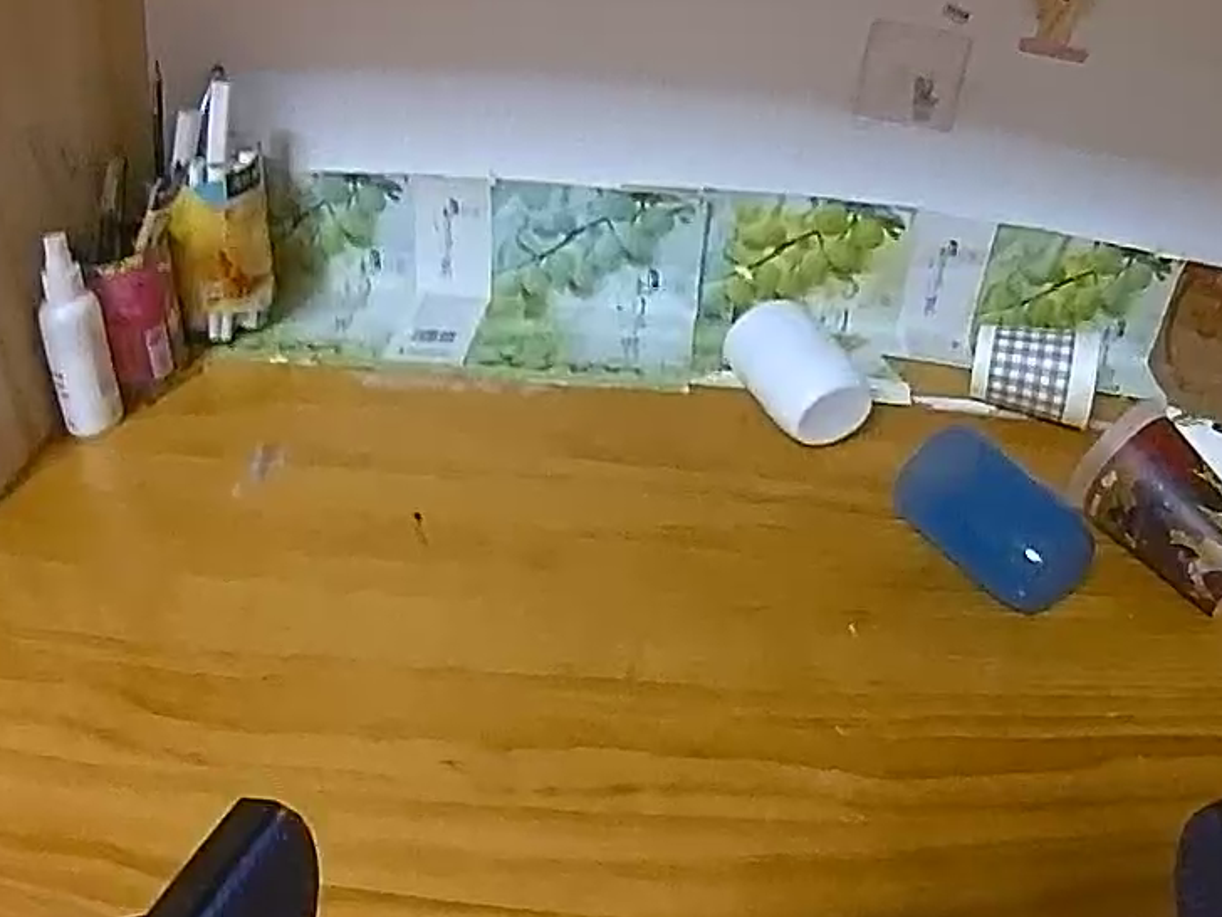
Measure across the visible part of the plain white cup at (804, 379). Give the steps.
Physical size ≈ 10.3 cm
Edges: (744, 312), (851, 433)
Size in the image = √((851 - 744)² + (433 - 312)²) = 162 px
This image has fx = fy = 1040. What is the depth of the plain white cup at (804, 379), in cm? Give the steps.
Depth = focal length × physical size / size in the image = 1040 × 10.3 / 162 = 66.1 cm
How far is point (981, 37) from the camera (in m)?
0.622
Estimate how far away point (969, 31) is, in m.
0.619
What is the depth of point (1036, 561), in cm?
51.0
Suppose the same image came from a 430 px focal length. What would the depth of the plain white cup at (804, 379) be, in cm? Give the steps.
Depth = focal length × physical size / size in the image = 430 × 10.3 / 162 = 27.3 cm
